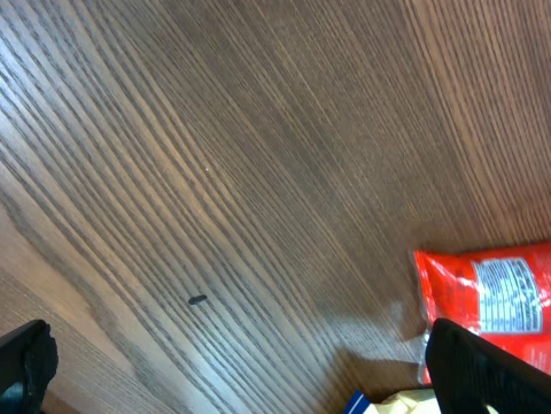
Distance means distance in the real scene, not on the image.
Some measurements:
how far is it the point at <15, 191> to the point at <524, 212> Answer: 309 mm
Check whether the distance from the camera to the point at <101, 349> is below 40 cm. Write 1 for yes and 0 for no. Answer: 1
